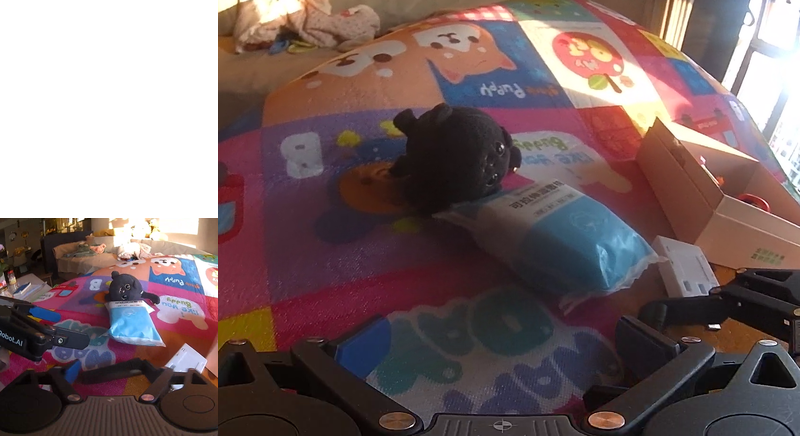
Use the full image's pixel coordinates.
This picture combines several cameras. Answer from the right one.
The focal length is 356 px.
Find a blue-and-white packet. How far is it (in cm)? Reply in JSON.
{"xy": [553, 236], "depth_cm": 19.4}
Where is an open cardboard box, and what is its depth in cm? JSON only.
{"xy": [751, 208], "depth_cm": 25.2}
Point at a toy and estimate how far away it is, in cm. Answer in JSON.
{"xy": [451, 160], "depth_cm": 22.7}
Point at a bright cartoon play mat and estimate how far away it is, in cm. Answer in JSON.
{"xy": [319, 260], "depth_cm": 19.3}
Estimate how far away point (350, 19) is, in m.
0.830
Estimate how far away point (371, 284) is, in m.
0.188
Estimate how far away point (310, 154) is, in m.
0.267
